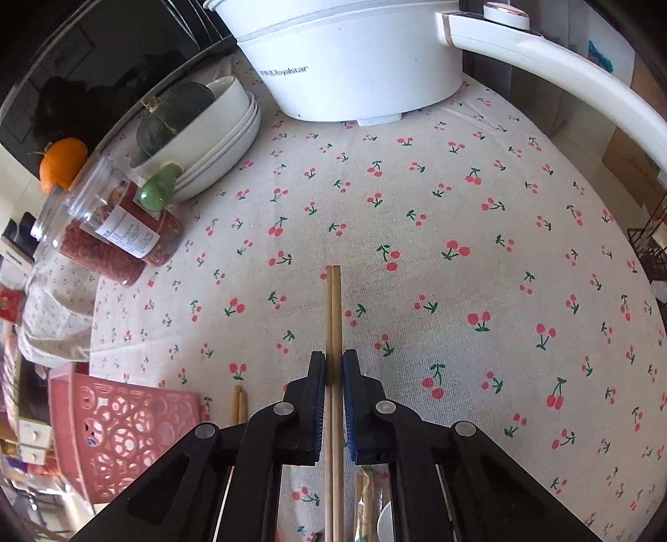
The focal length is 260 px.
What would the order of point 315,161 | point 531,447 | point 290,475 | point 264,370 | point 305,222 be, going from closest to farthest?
1. point 531,447
2. point 290,475
3. point 264,370
4. point 305,222
5. point 315,161

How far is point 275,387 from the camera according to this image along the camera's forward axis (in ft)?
0.470

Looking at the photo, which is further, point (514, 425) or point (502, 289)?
point (502, 289)

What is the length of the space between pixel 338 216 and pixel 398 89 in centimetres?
12.4

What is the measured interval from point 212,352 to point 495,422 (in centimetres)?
18.2

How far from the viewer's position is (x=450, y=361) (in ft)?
0.397

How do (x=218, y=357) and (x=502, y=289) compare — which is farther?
(x=218, y=357)

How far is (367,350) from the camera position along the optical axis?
0.136 m

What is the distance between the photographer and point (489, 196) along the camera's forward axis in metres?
0.144

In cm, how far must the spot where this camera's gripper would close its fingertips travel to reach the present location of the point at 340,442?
4.2

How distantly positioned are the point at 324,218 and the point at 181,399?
0.522ft

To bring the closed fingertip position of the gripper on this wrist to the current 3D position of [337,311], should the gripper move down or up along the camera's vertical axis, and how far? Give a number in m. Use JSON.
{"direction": "up", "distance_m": 0.027}

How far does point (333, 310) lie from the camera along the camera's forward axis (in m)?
0.135

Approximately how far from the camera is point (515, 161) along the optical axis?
0.479 ft

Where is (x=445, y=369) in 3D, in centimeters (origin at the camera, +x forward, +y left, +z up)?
(12.0, -5.7, -3.9)

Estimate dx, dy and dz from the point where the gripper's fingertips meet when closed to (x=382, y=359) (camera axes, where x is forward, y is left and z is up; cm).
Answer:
(0.3, -2.4, 0.1)

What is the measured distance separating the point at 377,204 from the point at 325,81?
0.375ft

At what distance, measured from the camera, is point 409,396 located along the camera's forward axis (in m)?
0.121

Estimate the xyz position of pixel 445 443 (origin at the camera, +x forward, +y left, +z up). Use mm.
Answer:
(66, -35, -48)

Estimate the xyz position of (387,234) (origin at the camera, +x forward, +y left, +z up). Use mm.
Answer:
(157, -32, 37)

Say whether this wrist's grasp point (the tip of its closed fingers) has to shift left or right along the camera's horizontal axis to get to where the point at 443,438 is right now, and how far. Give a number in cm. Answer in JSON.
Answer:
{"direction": "right", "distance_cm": 3.4}

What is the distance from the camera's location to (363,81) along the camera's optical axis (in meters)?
0.149

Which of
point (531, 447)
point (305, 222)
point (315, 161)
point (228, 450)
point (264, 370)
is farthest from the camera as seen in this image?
point (315, 161)

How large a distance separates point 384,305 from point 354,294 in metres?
0.019

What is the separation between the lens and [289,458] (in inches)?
2.63

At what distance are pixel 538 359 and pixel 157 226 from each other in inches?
11.92

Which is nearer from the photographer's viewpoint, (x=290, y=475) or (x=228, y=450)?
(x=228, y=450)
